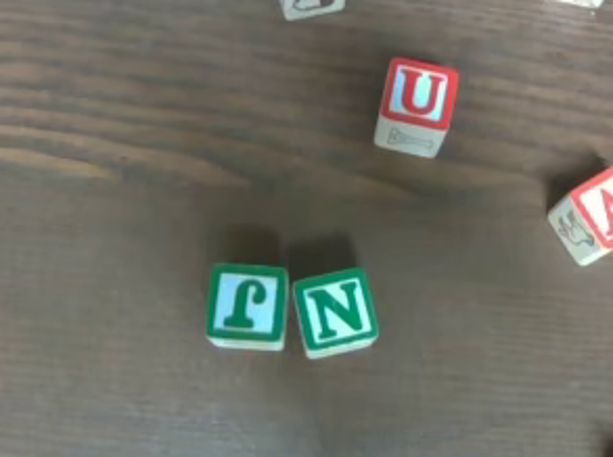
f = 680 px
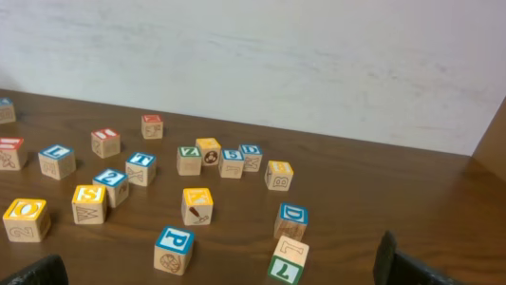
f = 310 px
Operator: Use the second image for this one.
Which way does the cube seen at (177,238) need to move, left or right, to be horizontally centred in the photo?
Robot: right
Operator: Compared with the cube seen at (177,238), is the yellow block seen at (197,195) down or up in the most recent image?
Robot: up
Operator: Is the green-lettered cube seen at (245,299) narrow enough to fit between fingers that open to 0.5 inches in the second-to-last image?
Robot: No
